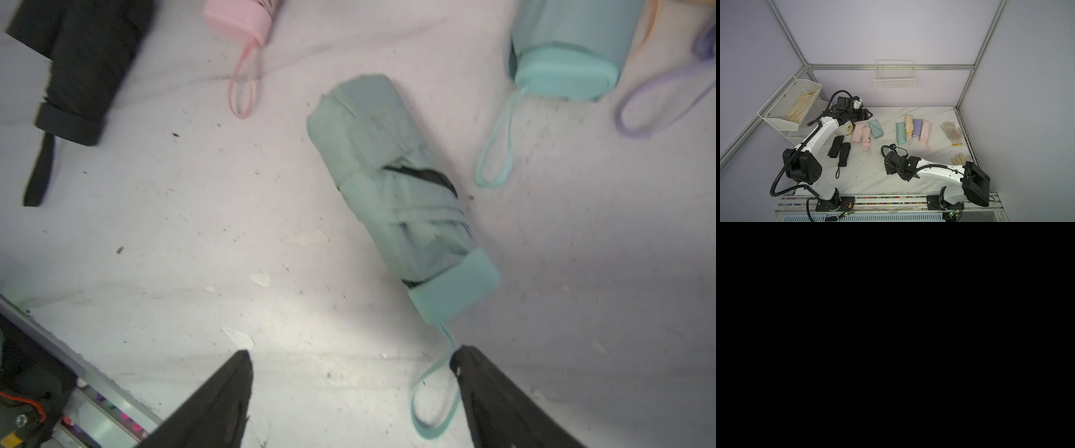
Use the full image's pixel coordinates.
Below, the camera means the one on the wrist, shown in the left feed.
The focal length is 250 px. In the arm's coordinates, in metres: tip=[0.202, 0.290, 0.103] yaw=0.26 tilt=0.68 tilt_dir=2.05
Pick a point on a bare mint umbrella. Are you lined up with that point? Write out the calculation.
Bare mint umbrella: pixel (396, 185)
Where the gripper would land if lowered vertically: (376, 321)
Error right in the image ≈ 0.017 m
Error up in the image ≈ 0.082 m
Image right, in the arm's axes = (cos(yaw), sin(yaw)) = (cos(0.26), sin(0.26)) = (0.966, 0.257)
Image up, in the arm's axes = (-sin(yaw), cos(yaw)) = (-0.257, 0.966)
Move = error right * image right + error up * image up = 0.017 * (0.966, 0.257) + 0.082 * (-0.257, 0.966) = (-0.005, 0.084) m
New position = tip + move = (0.202, 0.290) + (-0.005, 0.084) = (0.197, 0.374) m
Length of the move = sqrt((-0.005)^2 + 0.084^2) = 0.084 m
Lined up (within 0.02 m)? 0.084 >= 0.02, so no
